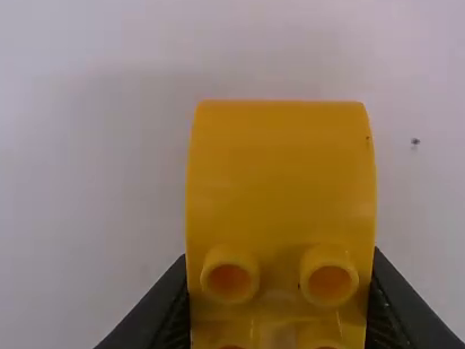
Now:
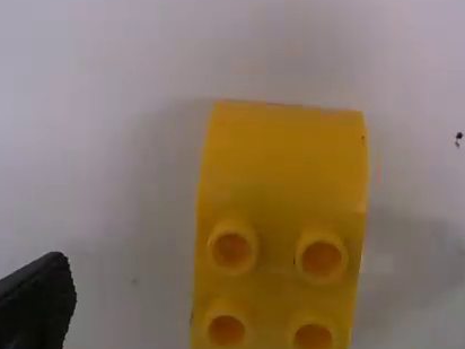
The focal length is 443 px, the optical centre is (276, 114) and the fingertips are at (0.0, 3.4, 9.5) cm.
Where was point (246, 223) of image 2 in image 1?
[244, 250]
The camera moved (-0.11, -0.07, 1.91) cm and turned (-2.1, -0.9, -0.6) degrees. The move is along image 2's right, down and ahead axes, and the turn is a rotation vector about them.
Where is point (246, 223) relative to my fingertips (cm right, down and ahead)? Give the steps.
Same point in image 1: (244, 250)
Lens distortion: small
Without the rotation = (244, 250) rotated by (2.1, 0.9, 0.6) degrees = (250, 232)
Parallax in y = 232 − 223 = 9 px, too small to triangulate
Depth ≈ 7.9 cm
Right of the camera = (x − centre x) × depth / focal length = (246 − 276) × 7.9 / 443 = -0.5 cm
Down from the camera = (y − centre y) × depth / focal length = (223 − 114) × 7.9 / 443 = 1.9 cm
Offset = (right, down, depth) − fingertips = (-0.5, 1.9, 7.9) − (0.0, 3.4, 9.5) = (-0.5, -1.5, -1.6) cm
Between the fingers? no
